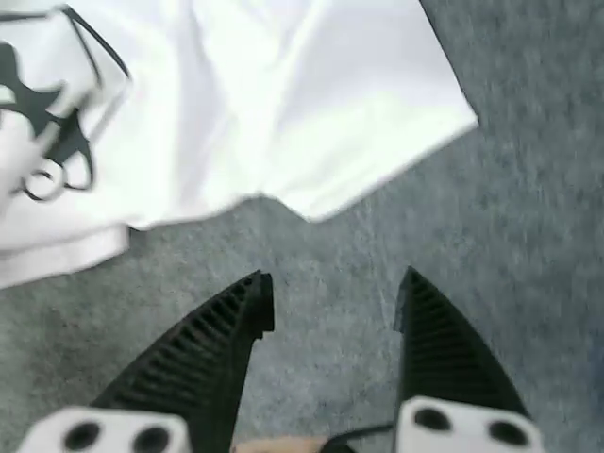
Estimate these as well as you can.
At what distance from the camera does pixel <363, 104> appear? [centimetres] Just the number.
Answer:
22.1
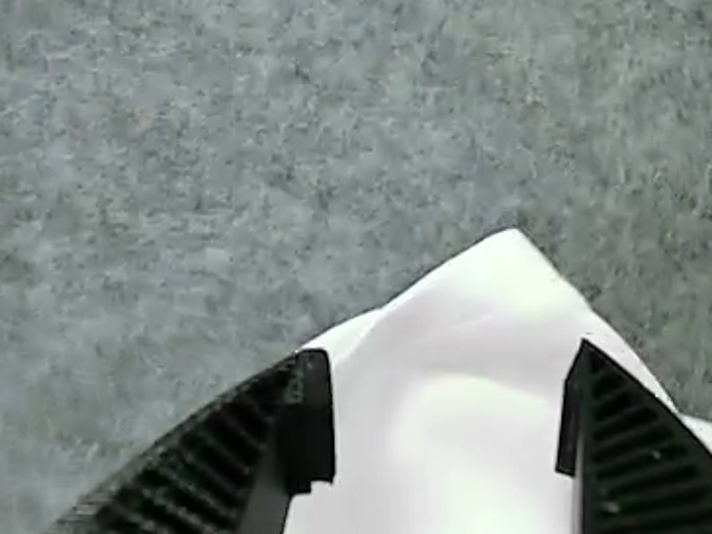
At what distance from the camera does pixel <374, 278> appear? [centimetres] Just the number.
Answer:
17.0
